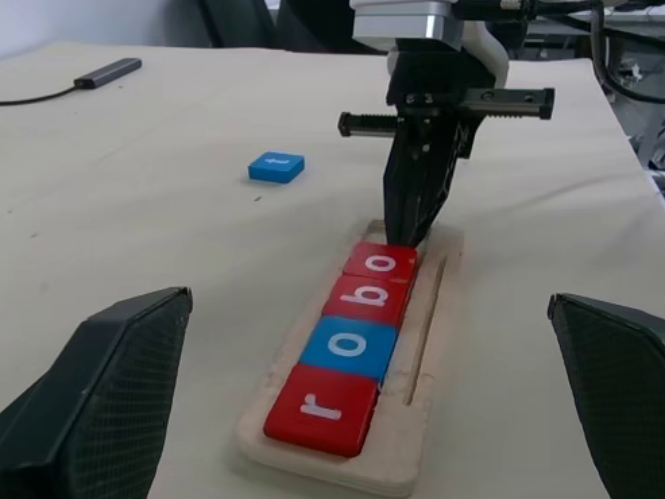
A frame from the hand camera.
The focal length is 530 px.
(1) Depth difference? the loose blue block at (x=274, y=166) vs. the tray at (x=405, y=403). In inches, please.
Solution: 7.4 inches
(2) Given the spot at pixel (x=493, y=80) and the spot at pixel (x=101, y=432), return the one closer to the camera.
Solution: the spot at pixel (x=101, y=432)
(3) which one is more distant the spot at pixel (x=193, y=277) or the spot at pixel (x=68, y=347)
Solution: the spot at pixel (x=193, y=277)
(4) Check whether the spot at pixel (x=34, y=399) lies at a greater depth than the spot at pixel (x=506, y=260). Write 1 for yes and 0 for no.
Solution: 0
